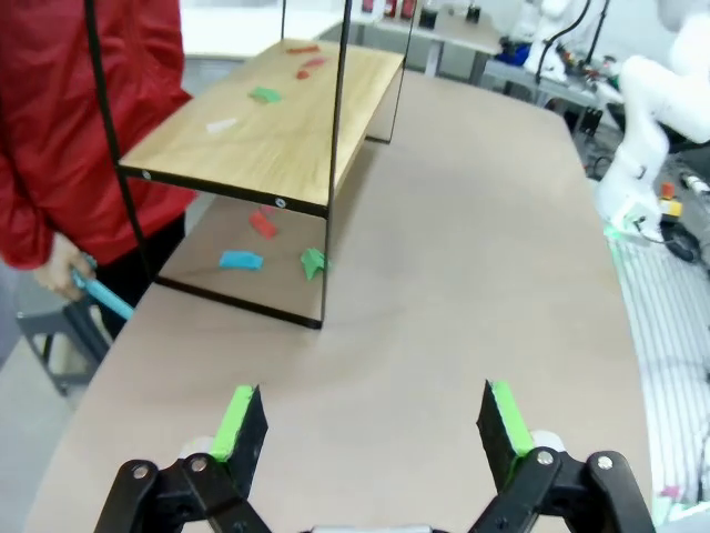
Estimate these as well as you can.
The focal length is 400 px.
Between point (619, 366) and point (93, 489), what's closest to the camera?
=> point (93, 489)
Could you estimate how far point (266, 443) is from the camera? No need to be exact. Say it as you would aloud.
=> three hundred twenty-four millimetres
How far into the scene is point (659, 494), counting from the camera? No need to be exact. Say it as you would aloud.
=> four hundred seventeen millimetres
